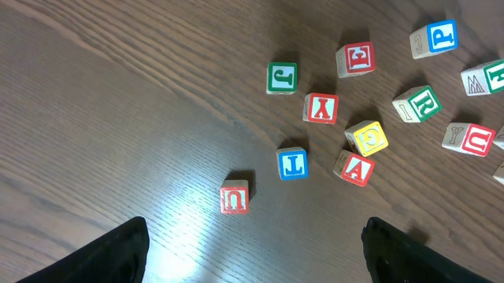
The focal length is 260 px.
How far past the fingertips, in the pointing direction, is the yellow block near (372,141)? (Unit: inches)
6.9 in

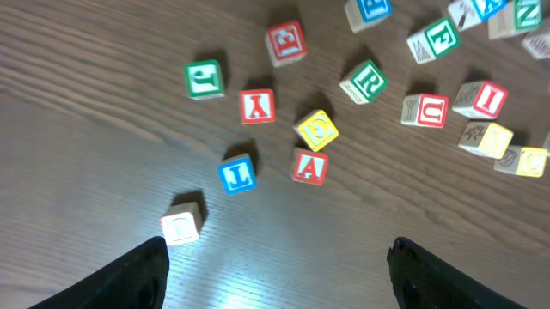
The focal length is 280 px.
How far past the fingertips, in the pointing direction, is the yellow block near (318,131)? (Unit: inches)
7.0 in

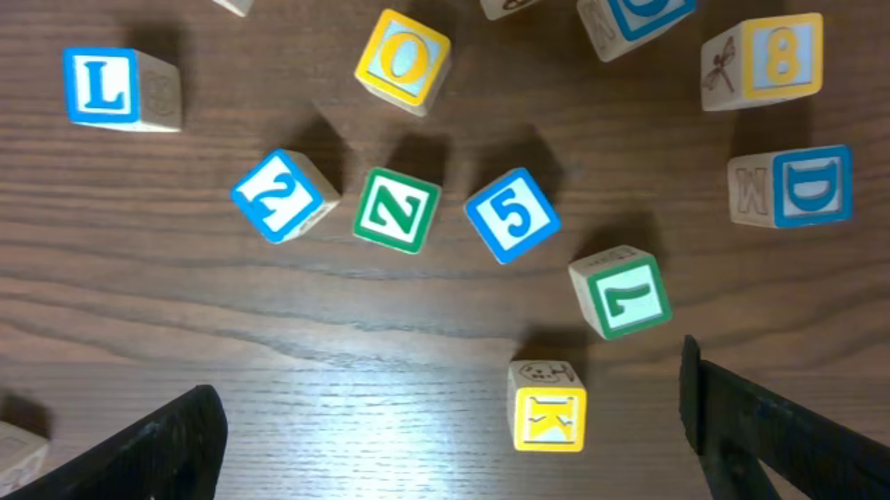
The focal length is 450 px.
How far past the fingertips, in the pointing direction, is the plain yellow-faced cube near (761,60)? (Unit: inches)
4.7 in

